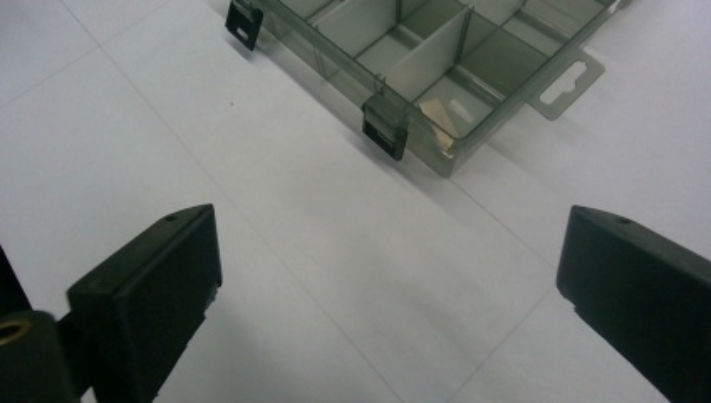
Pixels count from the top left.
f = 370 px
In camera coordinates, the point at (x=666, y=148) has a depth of 19.0 cm.
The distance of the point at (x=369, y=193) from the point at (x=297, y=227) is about 4.1 cm.
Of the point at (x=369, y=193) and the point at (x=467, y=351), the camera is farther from the point at (x=369, y=193).
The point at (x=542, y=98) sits 17.1 cm from the camera.
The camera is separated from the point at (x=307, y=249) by 18.4 cm.
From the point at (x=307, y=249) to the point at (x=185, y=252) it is 11.0 cm.
